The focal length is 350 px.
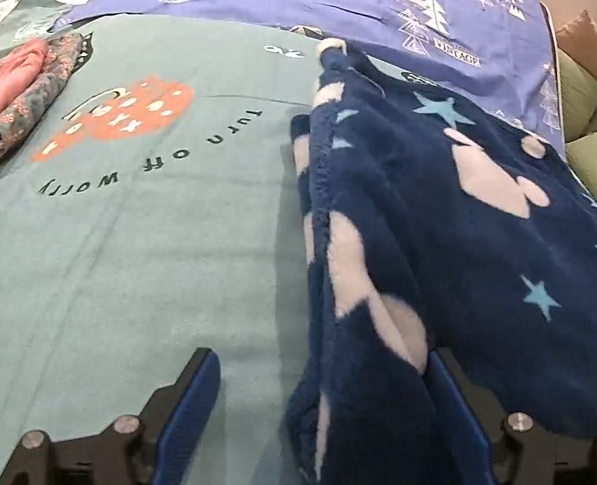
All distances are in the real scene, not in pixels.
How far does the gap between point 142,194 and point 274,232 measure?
0.08 metres

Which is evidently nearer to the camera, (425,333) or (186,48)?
(425,333)

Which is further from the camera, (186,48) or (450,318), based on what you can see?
(186,48)

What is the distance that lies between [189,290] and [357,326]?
7.5 centimetres

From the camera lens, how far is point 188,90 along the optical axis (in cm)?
26.3

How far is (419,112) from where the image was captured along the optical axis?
0.770 ft

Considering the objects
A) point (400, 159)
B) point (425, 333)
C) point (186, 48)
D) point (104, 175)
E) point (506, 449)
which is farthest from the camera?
point (186, 48)

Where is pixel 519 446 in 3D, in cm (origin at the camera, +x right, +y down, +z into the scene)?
(5.0, 4.5, 5.7)

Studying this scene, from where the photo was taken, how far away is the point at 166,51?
1.140ft

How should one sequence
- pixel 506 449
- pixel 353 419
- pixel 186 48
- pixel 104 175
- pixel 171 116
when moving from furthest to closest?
1. pixel 186 48
2. pixel 171 116
3. pixel 104 175
4. pixel 353 419
5. pixel 506 449

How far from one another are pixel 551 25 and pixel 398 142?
4.815 ft

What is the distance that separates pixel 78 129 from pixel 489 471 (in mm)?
335

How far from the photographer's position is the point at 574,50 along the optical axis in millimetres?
927

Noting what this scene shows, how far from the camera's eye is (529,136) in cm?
29.8

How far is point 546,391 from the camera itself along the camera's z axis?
0.364 feet

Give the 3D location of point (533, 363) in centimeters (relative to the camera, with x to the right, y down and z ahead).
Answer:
(10.2, 5.1, 12.0)

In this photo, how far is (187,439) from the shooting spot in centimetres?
7.3

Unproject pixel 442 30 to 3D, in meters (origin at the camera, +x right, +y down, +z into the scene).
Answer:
(0.392, -0.610, 0.792)

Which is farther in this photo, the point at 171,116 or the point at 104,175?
the point at 171,116

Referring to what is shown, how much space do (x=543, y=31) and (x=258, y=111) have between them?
136.6cm

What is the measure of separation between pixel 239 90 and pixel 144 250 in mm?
174

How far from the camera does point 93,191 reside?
0.585 feet

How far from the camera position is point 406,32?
28.62 inches
